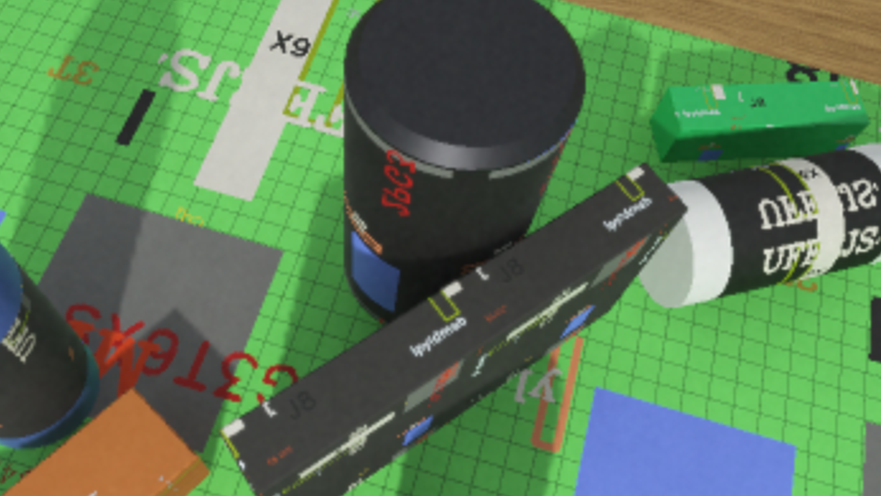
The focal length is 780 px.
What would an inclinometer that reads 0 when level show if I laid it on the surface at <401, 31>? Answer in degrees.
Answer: Around 0 deg
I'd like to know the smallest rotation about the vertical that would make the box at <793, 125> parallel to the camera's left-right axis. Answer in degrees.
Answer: Around 7 deg
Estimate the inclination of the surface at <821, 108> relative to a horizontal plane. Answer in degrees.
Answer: Around 0 deg
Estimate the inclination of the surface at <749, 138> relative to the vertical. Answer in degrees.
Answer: Around 2 deg
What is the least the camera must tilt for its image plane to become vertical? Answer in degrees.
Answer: Around 61 deg
